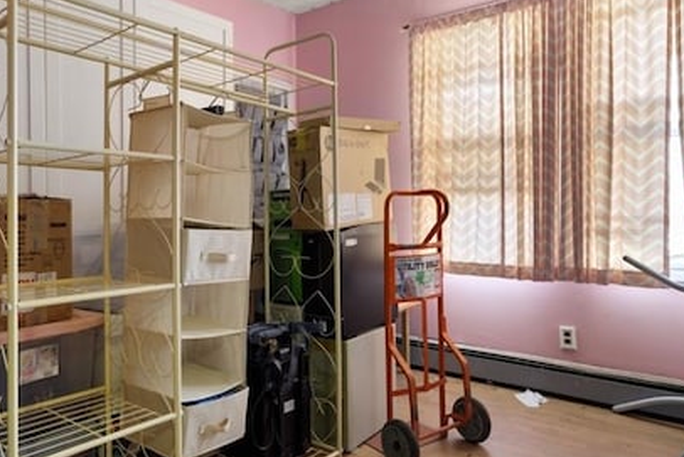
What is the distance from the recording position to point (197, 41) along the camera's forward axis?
1564 mm

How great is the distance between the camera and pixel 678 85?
2674 millimetres

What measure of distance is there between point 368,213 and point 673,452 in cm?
167

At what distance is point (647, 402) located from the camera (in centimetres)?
253

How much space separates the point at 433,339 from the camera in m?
3.49

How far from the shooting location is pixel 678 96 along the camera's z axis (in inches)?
105

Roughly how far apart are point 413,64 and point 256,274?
6.06 feet

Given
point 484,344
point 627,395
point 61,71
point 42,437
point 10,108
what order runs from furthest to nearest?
1. point 484,344
2. point 627,395
3. point 61,71
4. point 42,437
5. point 10,108

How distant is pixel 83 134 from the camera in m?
2.29

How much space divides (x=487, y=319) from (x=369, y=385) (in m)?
1.16

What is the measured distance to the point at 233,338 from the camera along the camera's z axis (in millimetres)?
1795

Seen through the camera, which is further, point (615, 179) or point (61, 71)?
point (615, 179)

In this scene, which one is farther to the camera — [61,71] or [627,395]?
[627,395]

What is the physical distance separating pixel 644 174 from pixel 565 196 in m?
0.37

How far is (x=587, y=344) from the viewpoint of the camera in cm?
298

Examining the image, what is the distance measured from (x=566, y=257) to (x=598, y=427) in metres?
0.87

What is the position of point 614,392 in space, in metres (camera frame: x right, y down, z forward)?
(1.42, 0.86, 2.84)

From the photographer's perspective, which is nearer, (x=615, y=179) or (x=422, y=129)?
(x=615, y=179)

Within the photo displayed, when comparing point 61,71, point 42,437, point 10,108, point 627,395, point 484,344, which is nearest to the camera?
point 10,108

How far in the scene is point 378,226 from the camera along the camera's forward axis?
2.56 m

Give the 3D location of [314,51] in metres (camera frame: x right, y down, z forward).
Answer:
(-0.23, -1.39, 4.13)

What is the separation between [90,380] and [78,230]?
2.28 ft

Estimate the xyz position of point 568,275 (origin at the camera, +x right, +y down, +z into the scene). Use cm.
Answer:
(123, 26, 294)
